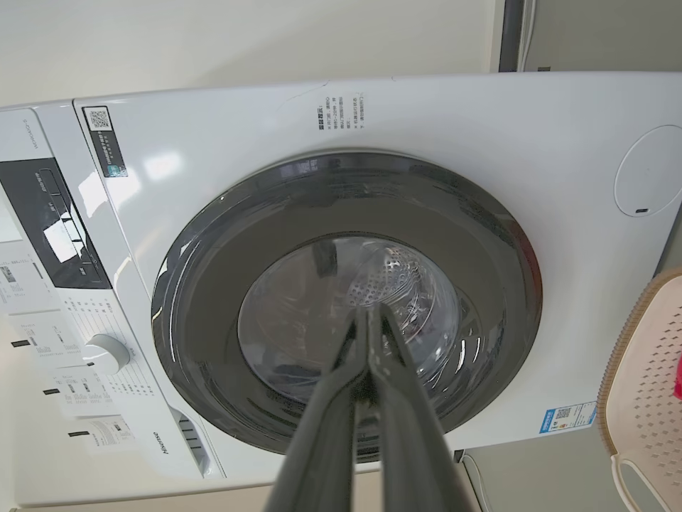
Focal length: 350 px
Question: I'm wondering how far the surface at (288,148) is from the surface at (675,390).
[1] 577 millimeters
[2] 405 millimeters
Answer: [1] 577 millimeters

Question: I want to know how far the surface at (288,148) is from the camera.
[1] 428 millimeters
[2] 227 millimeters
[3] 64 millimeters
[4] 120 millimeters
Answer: [1] 428 millimeters

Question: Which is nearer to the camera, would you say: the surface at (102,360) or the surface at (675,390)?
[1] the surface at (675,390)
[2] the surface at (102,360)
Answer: [1] the surface at (675,390)

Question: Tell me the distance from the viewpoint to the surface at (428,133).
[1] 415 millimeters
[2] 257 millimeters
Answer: [1] 415 millimeters

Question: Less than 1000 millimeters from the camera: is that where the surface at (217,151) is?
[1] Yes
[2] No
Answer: [1] Yes

